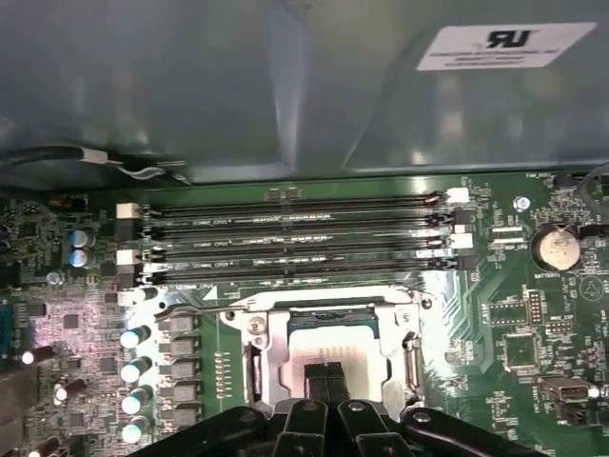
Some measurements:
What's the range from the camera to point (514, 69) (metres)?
Maybe 0.087 metres.
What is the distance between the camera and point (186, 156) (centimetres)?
That's 15.2 centimetres.
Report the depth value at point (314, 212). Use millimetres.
Looks like 182 millimetres.
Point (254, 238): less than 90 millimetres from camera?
No.
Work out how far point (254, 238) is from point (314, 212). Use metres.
Roughly 0.031 metres in a straight line.
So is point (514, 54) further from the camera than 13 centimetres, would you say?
No.
